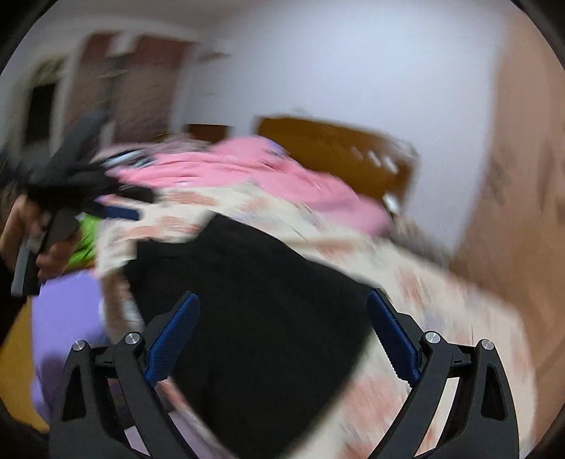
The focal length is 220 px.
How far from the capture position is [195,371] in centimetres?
18.0

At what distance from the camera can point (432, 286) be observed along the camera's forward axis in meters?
0.415

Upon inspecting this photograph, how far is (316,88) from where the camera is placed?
1.905 meters

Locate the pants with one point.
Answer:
[247, 300]

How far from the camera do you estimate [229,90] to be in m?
2.677

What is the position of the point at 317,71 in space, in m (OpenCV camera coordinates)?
(0.355, -1.746, 1.839)

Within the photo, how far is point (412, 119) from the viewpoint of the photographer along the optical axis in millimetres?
1438

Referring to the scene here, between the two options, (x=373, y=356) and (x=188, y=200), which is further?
(x=188, y=200)

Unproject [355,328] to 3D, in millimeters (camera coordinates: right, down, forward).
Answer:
(96, 127, 265)

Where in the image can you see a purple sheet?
(67, 311)

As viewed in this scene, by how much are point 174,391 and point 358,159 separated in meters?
1.908

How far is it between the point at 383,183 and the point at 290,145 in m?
1.011

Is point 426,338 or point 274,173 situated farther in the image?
point 274,173

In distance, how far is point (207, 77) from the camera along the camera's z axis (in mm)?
2946

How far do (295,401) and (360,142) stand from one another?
1.937 m

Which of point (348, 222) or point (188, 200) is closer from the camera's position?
point (188, 200)

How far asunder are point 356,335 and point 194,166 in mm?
1248

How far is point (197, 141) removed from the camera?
310.3cm

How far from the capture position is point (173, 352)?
75 mm
